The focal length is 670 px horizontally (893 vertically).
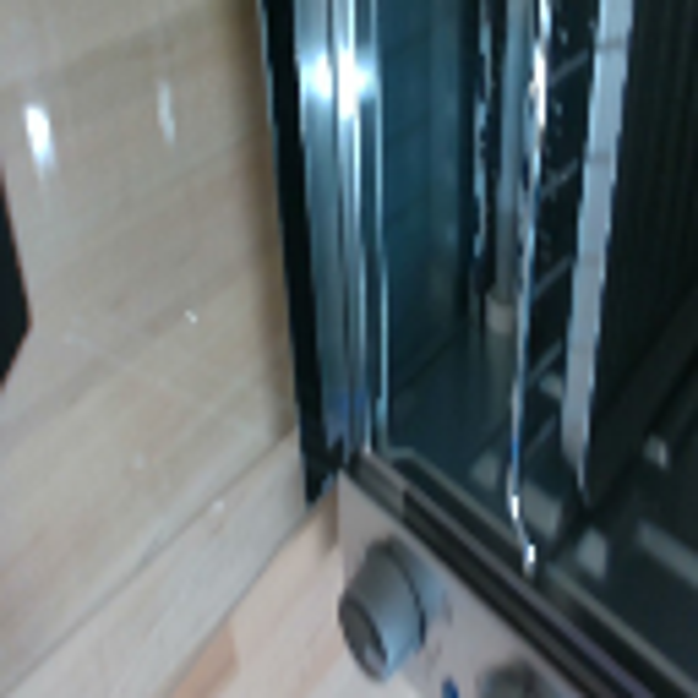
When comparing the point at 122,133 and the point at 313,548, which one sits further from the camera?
the point at 313,548

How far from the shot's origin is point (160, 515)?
252 mm

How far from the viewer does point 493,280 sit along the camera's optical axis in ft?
1.06

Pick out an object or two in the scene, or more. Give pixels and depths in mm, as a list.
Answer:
- grey knob (389, 608): 271 mm

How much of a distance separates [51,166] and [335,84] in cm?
9.3

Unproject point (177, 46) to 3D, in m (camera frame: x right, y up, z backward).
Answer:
(-0.052, 0.068, -0.205)

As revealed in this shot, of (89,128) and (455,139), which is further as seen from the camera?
(455,139)

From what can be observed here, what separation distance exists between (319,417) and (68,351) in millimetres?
103

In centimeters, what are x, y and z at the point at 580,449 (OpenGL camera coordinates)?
(8.1, -2.7, -23.8)

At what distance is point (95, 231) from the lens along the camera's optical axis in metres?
0.20

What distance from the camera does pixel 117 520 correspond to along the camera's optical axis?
0.781 ft

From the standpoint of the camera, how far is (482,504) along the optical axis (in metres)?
0.26

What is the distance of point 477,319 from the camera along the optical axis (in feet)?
1.07

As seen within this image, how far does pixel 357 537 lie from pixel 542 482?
0.08 metres

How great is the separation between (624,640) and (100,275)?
7.37 inches

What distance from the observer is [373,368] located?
0.28 m

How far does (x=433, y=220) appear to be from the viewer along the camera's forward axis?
0.29 metres
